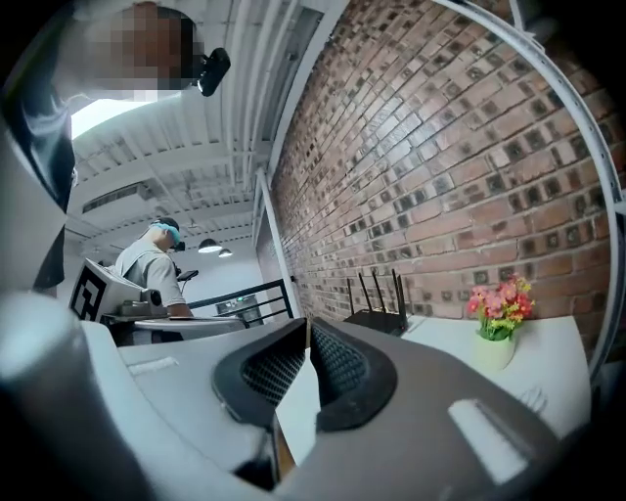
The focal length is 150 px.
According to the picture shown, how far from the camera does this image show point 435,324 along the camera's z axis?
1.285ft

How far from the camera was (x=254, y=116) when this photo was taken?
1.088m

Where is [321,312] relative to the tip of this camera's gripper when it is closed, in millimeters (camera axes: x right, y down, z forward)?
(99, 581, 1263)

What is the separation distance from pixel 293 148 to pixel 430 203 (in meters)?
1.176

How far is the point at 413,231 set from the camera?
18.64 inches

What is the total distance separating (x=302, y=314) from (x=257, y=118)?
2.350 m

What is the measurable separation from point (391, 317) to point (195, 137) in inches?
99.53

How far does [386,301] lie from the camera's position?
2.108 feet

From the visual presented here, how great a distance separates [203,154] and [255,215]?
74.55 inches

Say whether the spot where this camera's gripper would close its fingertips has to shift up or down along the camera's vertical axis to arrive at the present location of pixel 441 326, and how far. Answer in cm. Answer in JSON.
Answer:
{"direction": "down", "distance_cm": 21.2}

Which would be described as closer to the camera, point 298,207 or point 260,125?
point 298,207

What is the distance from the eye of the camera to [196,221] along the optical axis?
2.791 meters

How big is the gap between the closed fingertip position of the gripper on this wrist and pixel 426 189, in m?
0.536

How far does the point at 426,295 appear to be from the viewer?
1.498 feet

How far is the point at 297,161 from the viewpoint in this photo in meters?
1.138

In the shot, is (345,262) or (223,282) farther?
(223,282)

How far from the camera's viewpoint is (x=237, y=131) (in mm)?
1395

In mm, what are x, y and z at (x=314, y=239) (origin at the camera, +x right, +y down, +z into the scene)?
(20, -68, 1177)

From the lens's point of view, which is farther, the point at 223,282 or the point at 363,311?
the point at 223,282

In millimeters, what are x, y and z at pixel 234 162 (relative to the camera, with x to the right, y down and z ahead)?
(-1023, -1119, 1662)

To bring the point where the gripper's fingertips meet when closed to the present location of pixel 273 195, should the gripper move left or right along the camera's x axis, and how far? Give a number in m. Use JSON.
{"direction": "left", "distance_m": 0.546}

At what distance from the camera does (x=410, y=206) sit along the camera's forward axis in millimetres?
462

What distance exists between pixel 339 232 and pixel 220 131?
1.965 meters

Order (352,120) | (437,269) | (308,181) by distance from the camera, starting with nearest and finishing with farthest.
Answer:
(437,269) → (352,120) → (308,181)

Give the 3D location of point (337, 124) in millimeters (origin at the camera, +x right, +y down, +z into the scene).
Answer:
(138, -652, 644)

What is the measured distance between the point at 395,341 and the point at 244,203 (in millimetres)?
3808

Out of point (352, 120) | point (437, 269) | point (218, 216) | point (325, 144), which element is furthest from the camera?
point (218, 216)
